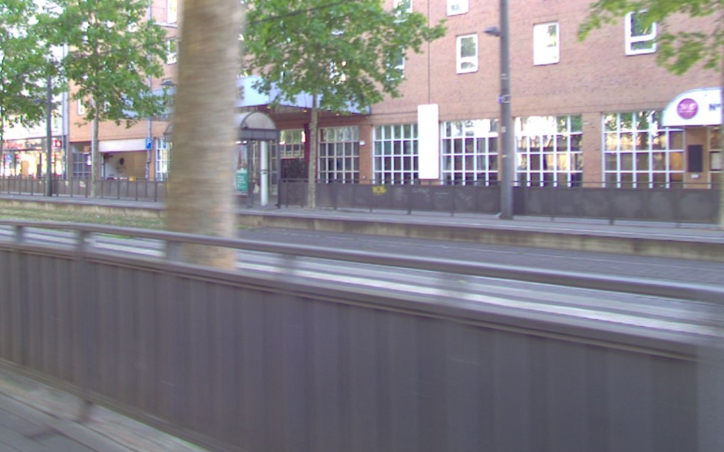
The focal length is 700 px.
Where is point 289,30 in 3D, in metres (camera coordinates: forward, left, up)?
(20.29, 2.17, 5.69)

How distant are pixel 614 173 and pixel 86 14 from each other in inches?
914

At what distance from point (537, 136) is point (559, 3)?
5.58 m

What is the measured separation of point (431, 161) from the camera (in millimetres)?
33735

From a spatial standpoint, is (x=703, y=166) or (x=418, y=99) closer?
(x=703, y=166)

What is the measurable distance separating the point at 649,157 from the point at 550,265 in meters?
22.5

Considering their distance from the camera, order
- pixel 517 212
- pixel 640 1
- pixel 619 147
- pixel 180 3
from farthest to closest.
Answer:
pixel 619 147
pixel 517 212
pixel 640 1
pixel 180 3

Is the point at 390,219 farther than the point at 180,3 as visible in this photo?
Yes

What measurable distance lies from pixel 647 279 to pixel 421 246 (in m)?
5.47

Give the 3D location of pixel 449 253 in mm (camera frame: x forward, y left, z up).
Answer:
(13279, -1635, -489)

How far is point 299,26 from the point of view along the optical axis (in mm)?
21163

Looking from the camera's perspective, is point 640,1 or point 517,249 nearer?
point 517,249

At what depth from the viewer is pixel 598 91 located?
94.3ft

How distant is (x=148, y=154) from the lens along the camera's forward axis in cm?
4818

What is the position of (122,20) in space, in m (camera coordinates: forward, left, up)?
(30.16, 10.85, 9.01)

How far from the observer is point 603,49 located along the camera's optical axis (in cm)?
2851

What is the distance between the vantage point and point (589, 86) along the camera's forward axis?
29.0m

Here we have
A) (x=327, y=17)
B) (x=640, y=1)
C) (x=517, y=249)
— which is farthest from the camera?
(x=327, y=17)

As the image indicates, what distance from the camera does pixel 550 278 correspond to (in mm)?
10235

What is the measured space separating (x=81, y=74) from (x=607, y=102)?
22.5 meters

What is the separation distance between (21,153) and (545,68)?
46.9 meters

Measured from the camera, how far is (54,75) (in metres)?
29.9

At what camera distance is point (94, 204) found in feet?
89.8
